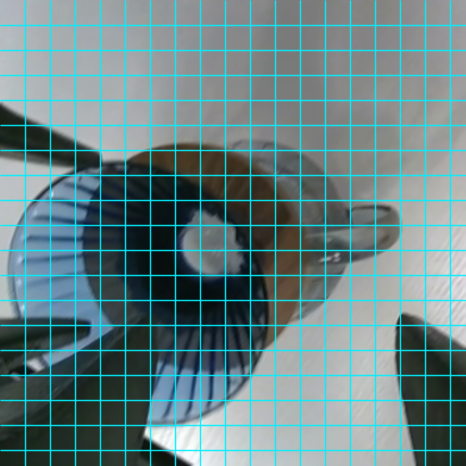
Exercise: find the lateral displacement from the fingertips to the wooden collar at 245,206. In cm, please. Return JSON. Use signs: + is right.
{"right_cm": -1.2}
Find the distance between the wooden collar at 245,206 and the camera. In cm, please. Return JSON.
{"value_cm": 22.2}
